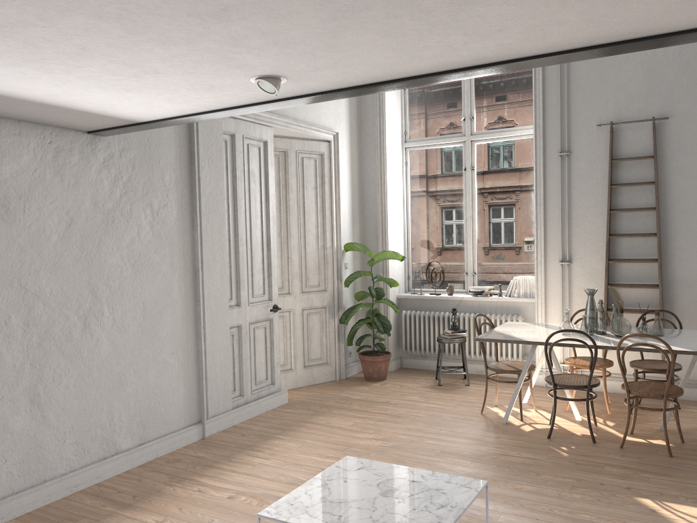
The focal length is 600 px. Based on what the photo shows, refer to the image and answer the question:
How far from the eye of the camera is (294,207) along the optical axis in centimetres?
675

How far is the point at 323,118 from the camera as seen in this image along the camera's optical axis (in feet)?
22.6

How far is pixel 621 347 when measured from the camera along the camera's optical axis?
469cm

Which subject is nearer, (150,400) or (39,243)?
(39,243)

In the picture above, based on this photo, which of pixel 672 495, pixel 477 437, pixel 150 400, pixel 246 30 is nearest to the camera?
pixel 246 30

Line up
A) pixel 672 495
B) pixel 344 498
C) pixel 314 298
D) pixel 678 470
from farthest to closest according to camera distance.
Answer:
pixel 314 298 → pixel 678 470 → pixel 672 495 → pixel 344 498

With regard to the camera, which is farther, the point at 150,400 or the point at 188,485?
the point at 150,400

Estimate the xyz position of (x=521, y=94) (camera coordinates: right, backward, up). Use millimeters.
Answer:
(2035, -7117, 2032)

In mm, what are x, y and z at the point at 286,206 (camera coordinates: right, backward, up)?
(-686, -6717, 668)

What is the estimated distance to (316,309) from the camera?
698 cm

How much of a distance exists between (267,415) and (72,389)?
2.11m

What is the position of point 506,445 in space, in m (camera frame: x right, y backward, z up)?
(1.25, -4.79, -1.42)

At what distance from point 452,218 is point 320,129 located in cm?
205

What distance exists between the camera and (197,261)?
16.7ft

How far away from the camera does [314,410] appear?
19.4 feet

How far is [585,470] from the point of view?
424 centimetres

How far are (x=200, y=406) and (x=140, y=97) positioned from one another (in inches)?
112

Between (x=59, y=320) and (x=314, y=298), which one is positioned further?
(x=314, y=298)

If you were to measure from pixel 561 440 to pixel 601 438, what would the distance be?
330mm

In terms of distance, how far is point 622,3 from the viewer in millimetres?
2098

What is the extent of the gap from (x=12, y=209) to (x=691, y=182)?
5833 mm

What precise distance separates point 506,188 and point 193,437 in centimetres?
455

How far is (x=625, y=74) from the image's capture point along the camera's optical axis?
6099 millimetres
